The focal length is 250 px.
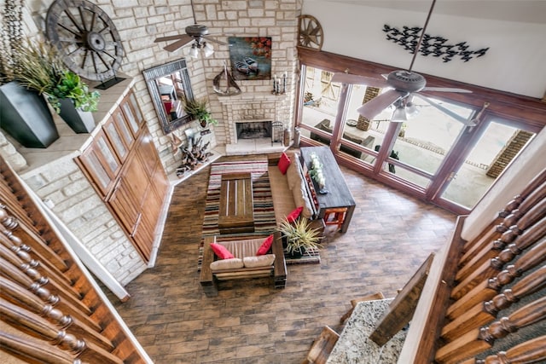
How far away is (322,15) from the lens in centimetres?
462

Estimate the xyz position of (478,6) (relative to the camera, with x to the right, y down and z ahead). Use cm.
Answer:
(267, -229, 322)

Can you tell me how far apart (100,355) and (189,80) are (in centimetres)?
514

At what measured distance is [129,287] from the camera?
3.81 metres

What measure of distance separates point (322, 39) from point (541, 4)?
2995 mm

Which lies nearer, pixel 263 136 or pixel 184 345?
pixel 184 345

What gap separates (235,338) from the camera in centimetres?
329

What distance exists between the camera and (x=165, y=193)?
5.11 metres

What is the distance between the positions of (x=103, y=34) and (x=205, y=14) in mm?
1870

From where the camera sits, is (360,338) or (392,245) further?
(392,245)

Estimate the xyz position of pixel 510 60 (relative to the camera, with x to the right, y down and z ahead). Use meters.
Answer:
(3.17, -1.61, 3.30)

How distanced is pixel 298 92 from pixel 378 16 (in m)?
2.32

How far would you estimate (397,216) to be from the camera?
4875 mm

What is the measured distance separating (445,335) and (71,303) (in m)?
1.68

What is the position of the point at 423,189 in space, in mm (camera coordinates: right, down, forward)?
(3119, 159, 5133)

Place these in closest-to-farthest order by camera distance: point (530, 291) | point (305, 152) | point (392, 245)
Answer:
point (530, 291)
point (392, 245)
point (305, 152)

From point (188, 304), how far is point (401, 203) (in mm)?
4391

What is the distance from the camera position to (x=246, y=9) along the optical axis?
4.71 meters

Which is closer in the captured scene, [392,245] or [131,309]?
[131,309]

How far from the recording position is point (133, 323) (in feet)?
11.3

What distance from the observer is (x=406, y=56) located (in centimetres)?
405

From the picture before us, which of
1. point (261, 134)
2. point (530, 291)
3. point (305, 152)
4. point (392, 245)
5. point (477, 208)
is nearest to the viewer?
point (530, 291)

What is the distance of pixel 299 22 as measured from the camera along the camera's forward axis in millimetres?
4965
